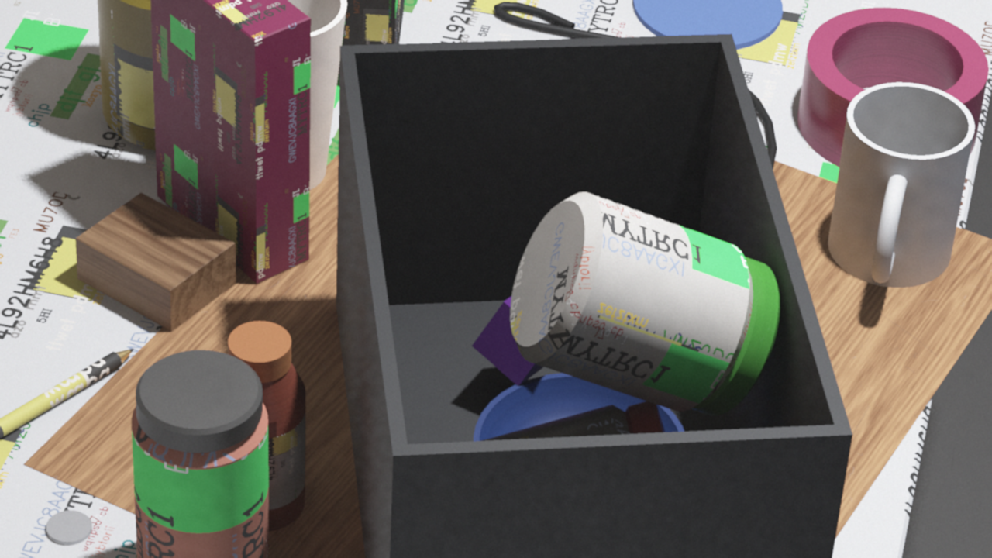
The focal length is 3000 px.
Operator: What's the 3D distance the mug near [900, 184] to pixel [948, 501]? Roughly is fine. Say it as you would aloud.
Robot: one hundred fifteen centimetres
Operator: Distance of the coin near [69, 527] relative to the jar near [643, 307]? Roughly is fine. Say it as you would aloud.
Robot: thirty-two centimetres
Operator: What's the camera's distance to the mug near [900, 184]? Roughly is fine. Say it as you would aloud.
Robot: one hundred fifty-nine centimetres
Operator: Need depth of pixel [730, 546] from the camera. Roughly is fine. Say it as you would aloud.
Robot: one hundred thirty-four centimetres
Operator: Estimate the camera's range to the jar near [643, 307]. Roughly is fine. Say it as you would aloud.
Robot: one hundred thirty-five centimetres
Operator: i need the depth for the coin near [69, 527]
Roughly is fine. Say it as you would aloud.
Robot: one hundred forty-seven centimetres
